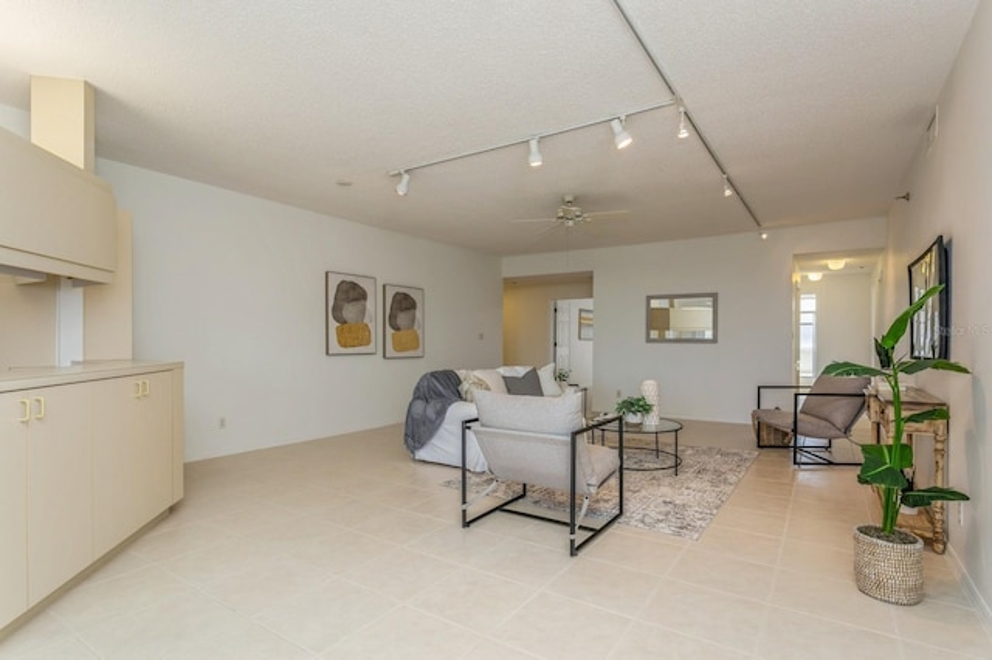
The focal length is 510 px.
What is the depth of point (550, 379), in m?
5.895
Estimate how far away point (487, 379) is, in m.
5.312
